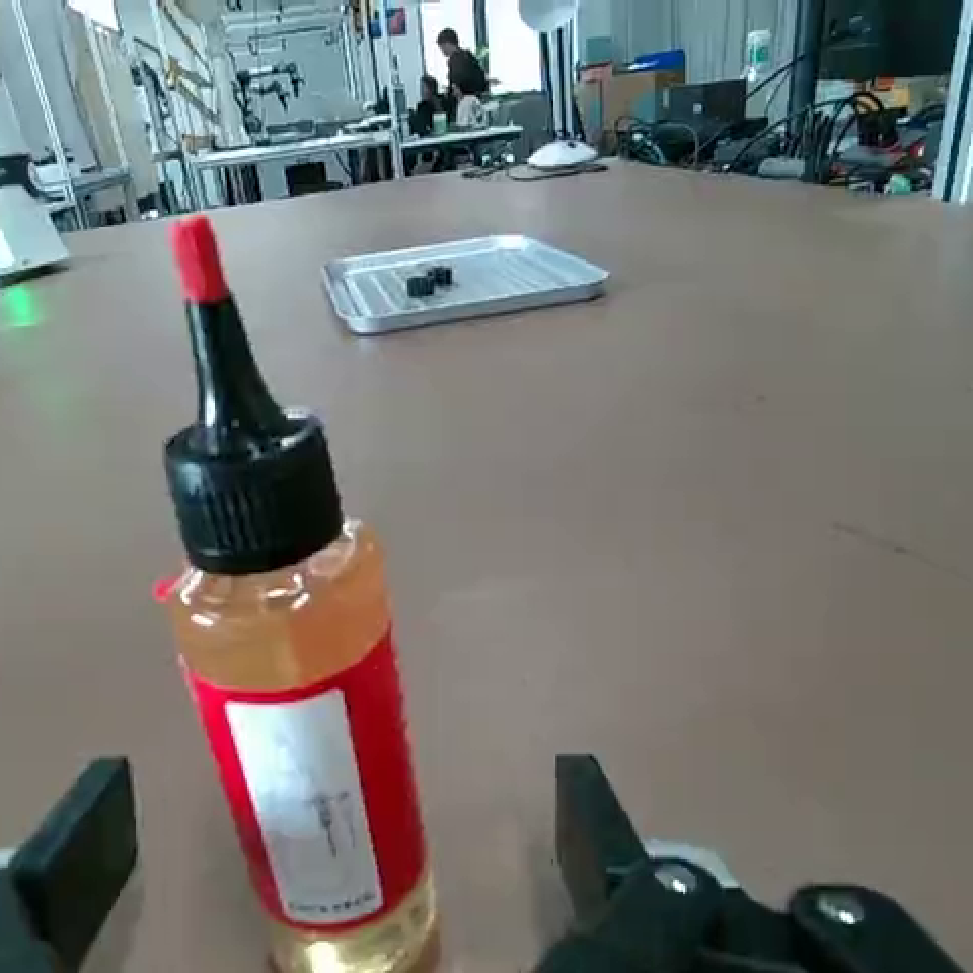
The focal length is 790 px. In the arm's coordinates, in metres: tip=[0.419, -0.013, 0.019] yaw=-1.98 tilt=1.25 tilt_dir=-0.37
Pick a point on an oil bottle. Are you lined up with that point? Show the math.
Oil bottle: at (276, 603)
Going straight down, the gripper lands at: (368, 849)
Error right in the picture ≈ 0.001 m
Error up in the picture ≈ -0.032 m (as if seen from straight overhead; perspective puts the point's pixel above the landing spot)
Picture right, in the arm's axes = (cos(yaw), sin(yaw)) = (cos(-1.98), sin(-1.98)) = (-0.398, -0.917)
Picture up, in the arm's axes = (-sin(yaw), cos(yaw)) = (0.917, -0.398)
Move = error right × picture right + error up × picture up = 0.001 × (-0.398, -0.917) + (-0.032) × (0.917, -0.398) = (-0.030, 0.012) m
Target = tip + move = (0.419, -0.013) + (-0.030, 0.012) = (0.389, -0.001) m
Distance to move = √((-0.030)² + 0.012²) = 0.032 m
Lined up (within 0.02 m)? 0.032 ≥ 0.02, so no
